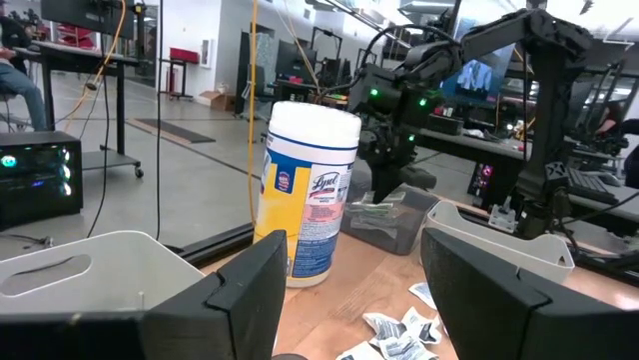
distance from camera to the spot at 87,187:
235.2 cm
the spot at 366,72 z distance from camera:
48.2 cm
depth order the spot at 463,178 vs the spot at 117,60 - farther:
the spot at 463,178
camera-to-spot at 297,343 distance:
31.4 cm
